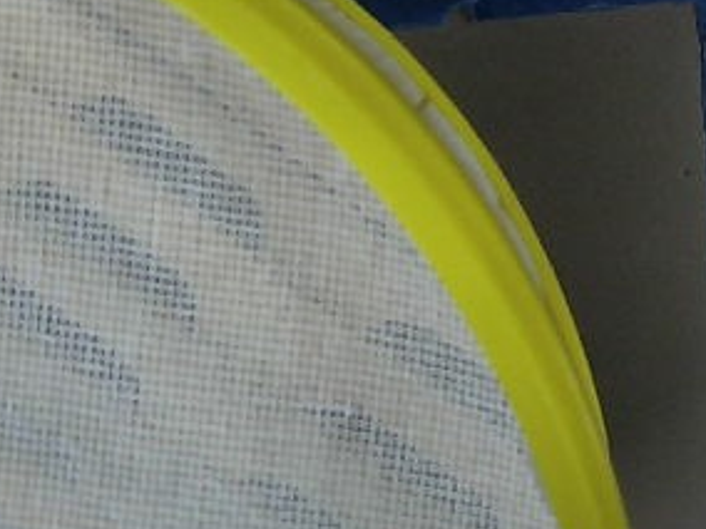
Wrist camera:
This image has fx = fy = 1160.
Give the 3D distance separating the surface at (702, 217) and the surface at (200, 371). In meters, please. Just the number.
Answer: 0.138
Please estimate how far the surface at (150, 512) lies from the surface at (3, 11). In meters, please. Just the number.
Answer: 0.084
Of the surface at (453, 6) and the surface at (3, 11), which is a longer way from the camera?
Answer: surface at (453, 6)
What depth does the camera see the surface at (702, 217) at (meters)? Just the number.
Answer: 0.269
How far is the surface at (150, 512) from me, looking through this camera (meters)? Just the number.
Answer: 0.200
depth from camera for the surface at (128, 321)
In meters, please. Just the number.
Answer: 0.189
